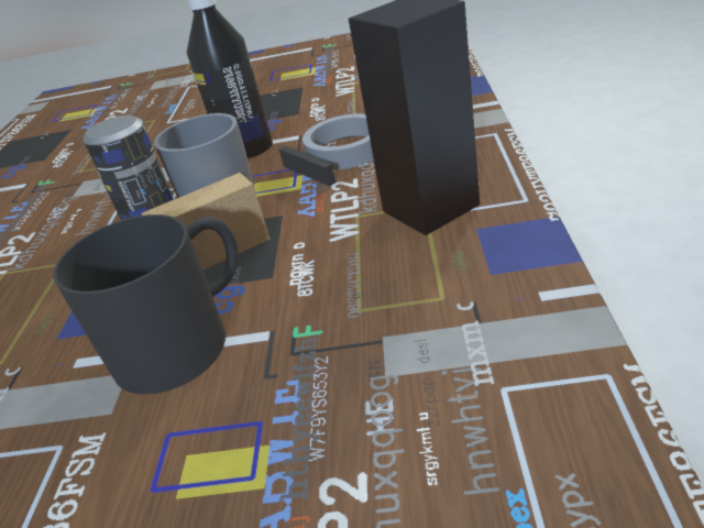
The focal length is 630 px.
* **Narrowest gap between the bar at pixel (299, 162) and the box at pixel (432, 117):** 8.9cm
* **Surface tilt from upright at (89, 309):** 1 degree
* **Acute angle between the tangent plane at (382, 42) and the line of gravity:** 0 degrees
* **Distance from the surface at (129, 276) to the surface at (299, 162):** 25.9cm
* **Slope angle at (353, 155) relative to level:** 90 degrees
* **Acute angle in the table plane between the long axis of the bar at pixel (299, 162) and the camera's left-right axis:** 50 degrees
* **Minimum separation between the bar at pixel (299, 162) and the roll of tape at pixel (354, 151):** 1.1cm
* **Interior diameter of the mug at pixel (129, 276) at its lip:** 9.0cm
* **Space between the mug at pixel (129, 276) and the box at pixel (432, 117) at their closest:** 15.0cm
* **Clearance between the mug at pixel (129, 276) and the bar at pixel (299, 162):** 17.6cm
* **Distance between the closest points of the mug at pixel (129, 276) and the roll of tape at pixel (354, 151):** 21.2cm
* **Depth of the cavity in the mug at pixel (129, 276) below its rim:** 9.6cm
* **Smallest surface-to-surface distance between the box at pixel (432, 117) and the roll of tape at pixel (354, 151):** 9.9cm
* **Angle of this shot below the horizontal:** 35 degrees
